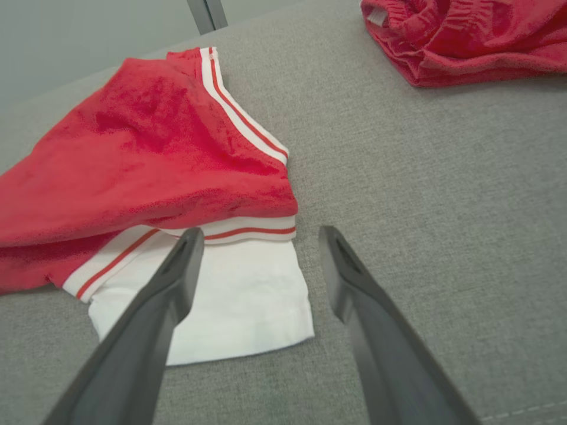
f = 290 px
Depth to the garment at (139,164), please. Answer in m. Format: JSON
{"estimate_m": 0.178}
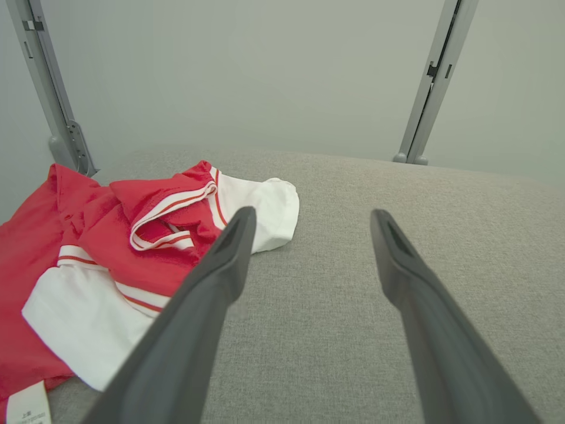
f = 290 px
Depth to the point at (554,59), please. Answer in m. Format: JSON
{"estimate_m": 0.648}
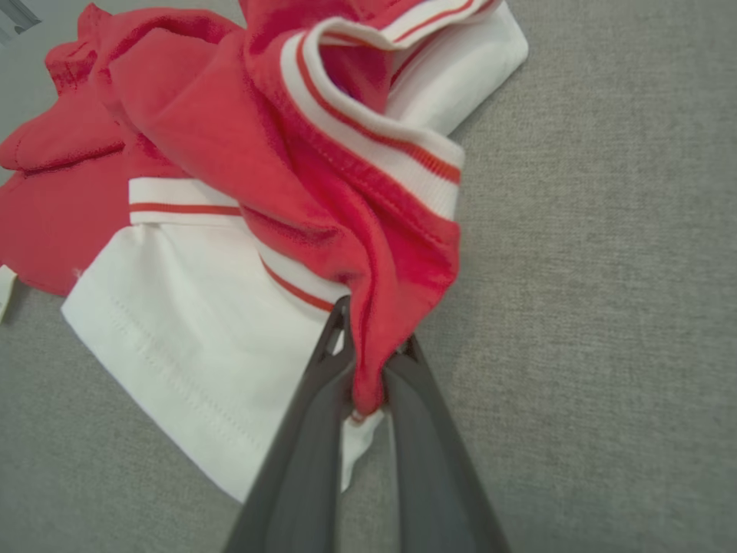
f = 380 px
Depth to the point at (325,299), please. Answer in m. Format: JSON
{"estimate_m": 0.113}
